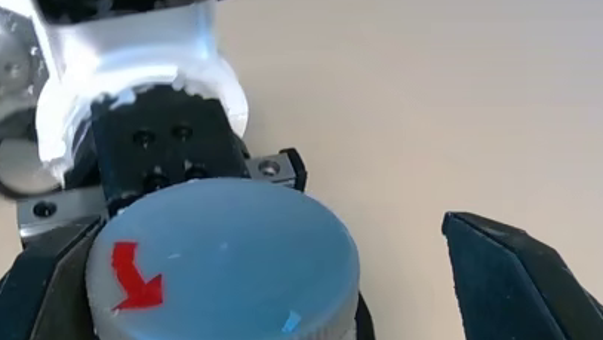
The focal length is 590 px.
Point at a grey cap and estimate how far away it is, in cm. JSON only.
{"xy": [222, 281], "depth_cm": 10.3}
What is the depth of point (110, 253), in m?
0.109
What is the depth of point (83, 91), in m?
0.165
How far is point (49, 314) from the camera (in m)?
0.087
